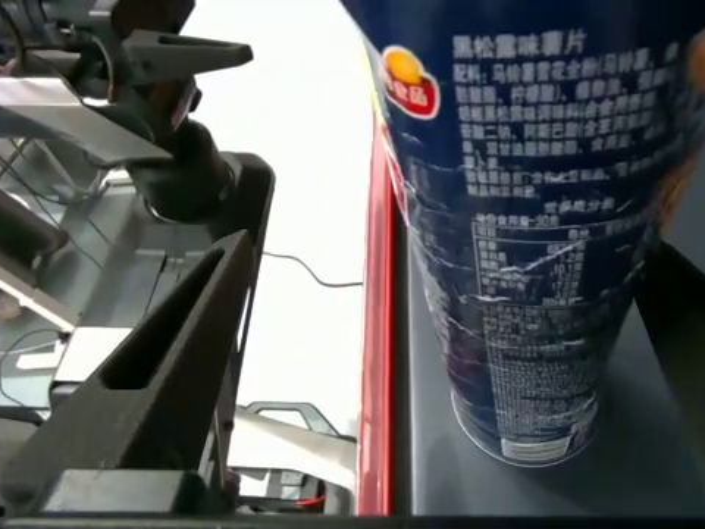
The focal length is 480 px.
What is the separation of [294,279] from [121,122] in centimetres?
100.2

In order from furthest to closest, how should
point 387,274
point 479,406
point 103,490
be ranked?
point 387,274 > point 479,406 > point 103,490

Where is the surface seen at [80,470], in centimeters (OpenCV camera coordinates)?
(-3.7, 2.9, 7.0)

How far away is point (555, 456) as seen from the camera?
0.17 meters

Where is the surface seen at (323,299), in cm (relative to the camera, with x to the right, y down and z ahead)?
(-7.4, 9.2, 130.8)

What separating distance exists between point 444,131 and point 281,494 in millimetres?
939

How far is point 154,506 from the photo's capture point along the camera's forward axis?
0.207 ft

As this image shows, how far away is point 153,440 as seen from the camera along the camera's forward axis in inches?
3.17

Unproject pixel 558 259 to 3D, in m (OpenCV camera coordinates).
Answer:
(0.037, -0.001, 0.083)

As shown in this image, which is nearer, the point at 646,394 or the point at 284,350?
the point at 646,394

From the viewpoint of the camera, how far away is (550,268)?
85 mm

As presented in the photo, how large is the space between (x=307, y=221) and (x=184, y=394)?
1394mm

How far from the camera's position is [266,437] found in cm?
91.1

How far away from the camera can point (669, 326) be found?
0.10 meters

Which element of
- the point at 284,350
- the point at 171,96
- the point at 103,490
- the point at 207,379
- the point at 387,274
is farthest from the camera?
the point at 284,350

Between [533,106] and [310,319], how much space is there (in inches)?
48.96

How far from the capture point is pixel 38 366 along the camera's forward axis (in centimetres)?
135.9

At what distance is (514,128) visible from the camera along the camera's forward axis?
0.06 m

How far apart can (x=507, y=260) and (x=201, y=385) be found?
6.4 cm

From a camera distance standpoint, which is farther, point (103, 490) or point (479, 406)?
point (479, 406)

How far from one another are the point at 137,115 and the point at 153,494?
36.6 cm

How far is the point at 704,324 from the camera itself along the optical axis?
8.4 cm

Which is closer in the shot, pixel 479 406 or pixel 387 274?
pixel 479 406
